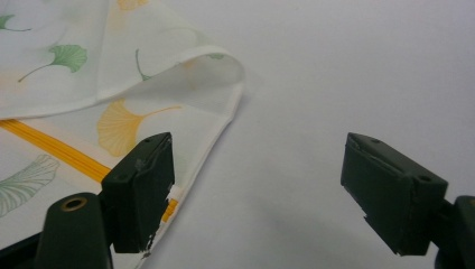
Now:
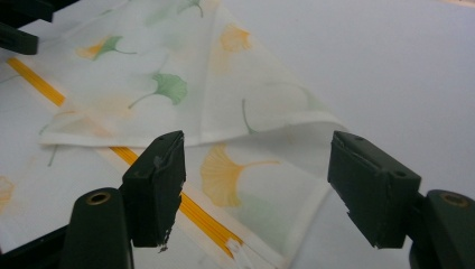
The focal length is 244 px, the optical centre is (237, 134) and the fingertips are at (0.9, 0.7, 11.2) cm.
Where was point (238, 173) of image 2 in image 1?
[138, 123]
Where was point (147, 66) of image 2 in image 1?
[43, 40]
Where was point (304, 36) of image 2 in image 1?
out of view
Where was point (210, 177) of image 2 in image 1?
[107, 131]
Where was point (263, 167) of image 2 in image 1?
[164, 113]
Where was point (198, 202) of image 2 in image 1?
[94, 156]
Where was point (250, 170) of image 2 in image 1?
[151, 119]
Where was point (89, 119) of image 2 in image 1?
out of view
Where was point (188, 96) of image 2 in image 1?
[87, 62]
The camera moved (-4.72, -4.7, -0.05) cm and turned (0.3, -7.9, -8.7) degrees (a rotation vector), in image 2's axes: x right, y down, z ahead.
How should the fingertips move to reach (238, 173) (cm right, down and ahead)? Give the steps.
In image 1: (138, 123)
Lens distortion: small
Without the rotation = (138, 123) rotated by (-0.3, 7.9, 8.7) degrees = (178, 113)
Disparity in x = 178 - 238 = -60 px
Pixels from centre = 178 - 237 = -59 px
Depth = (focal length * move right - pixels from centre * move ahead) / disparity = (244 * (-4.72) - (-59) * (-0.05)) / (-60) = (-1151.68 - 2.95) / (-60) = -1154.63 / (-60) = 19.2 cm
Right of the camera = (x - centre x) * depth / focal length = (238 - 237) * 19.2 / 244 = 0.1 cm
Down from the camera = (y - centre y) * depth / focal length = (173 - 134) * 19.2 / 244 = 3.1 cm
From the fingertips = (right, down, depth) - fingertips = (0.1, 3.1, 19.2) - (0.9, 0.7, 11.2) = (-0.8, 2.4, 8.0) cm
Is that point where the fingertips would close? no
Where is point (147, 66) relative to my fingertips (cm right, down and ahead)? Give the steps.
In image 1: (43, 40)
Lens distortion: small
Without the rotation = (43, 40) rotated by (-0.3, 7.9, 8.7) degrees = (107, 26)
Disparity in x = 107 - 147 = -40 px
Pixels from centre = 107 - 237 = -130 px
Depth = (focal length * move right - pixels from centre * move ahead) / disparity = (244 * (-4.72) - (-130) * (-0.05)) / (-40) = (-1151.68 - 6.5) / (-40) = -1158.18 / (-40) = 29.0 cm
Right of the camera = (x - centre x) * depth / focal length = (147 - 237) * 29.0 / 244 = -10.7 cm
Down from the camera = (y - centre y) * depth / focal length = (66 - 134) * 29.0 / 244 = -8.1 cm
From the fingertips = (right, down, depth) - fingertips = (-10.7, -8.1, 29.0) - (0.9, 0.7, 11.2) = (-11.6, -8.8, 17.8) cm
Is that point where the fingertips would close? no
